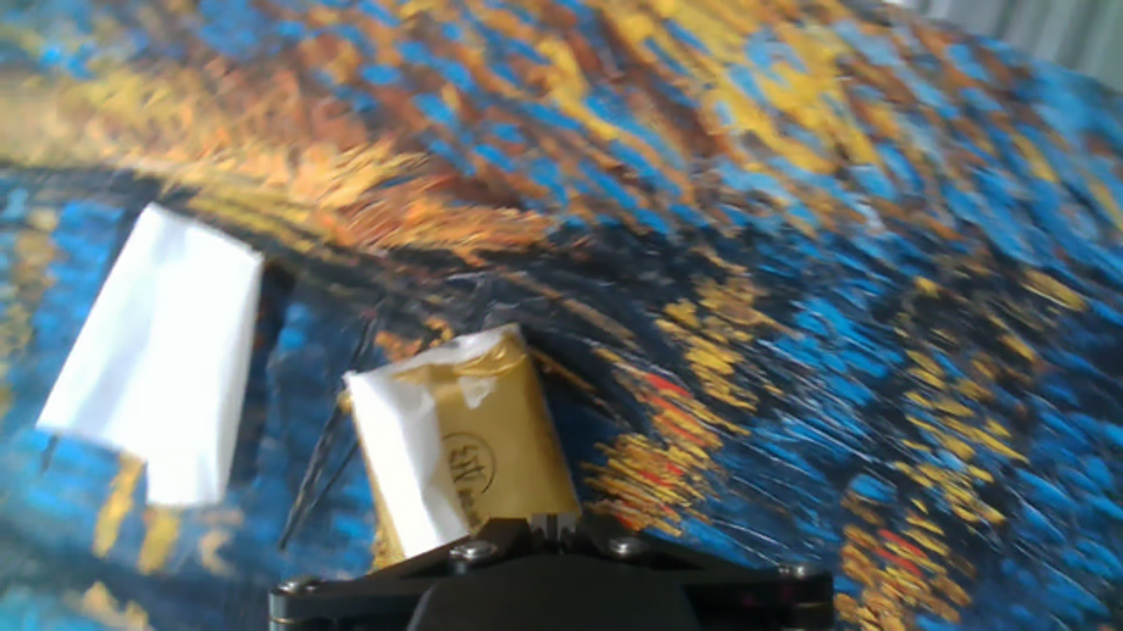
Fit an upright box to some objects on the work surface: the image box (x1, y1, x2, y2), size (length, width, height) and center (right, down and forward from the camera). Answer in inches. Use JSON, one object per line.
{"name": "white paper packet", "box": [37, 203, 263, 507], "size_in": [5.4, 4.0, 0.7], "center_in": [-8.0, 0.9, 16.6]}

